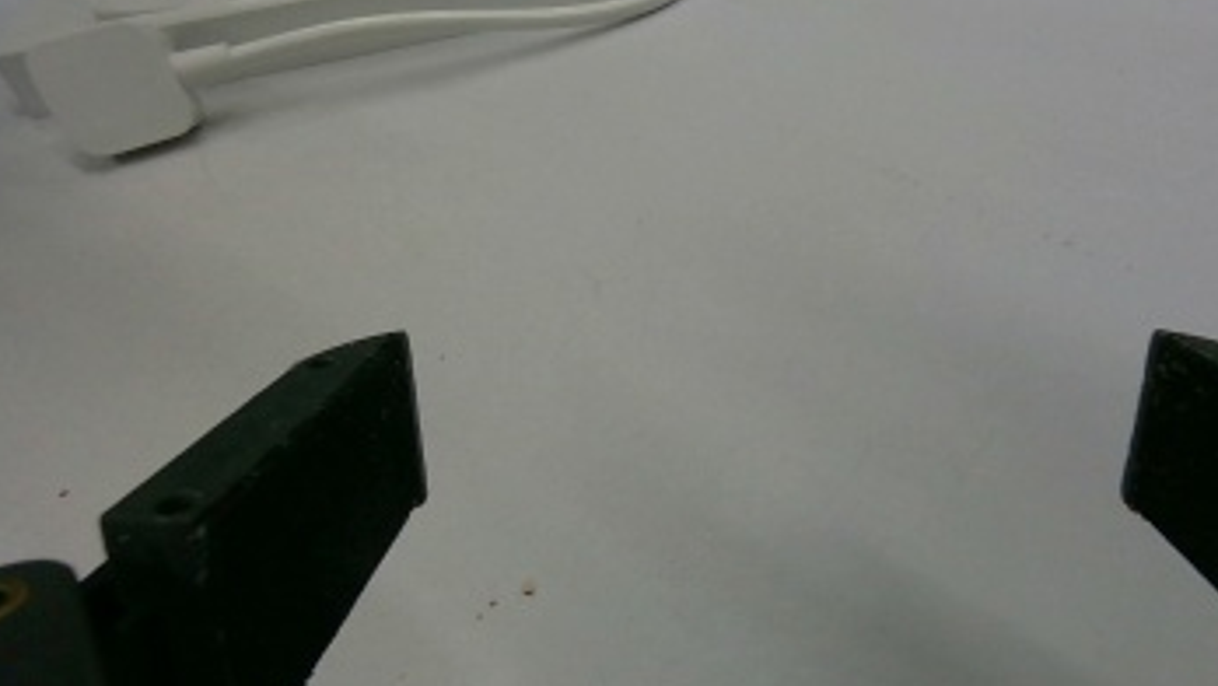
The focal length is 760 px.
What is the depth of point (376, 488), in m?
0.083
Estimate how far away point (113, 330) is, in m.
0.193
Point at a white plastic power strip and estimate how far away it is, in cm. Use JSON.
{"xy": [201, 8], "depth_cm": 26.1}
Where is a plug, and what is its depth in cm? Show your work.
Position in the image: (117, 99)
Edge pixels: (58, 116), (170, 59)
Apparent span = sqrt((170 - 58)**2 + (116 - 59)**2) = 126 px
True span ~ 3.8 cm
Depth = focal length * true span / apparent span = 760 * 3.8 / 126 = 22.9 cm
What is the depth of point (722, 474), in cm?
15.1
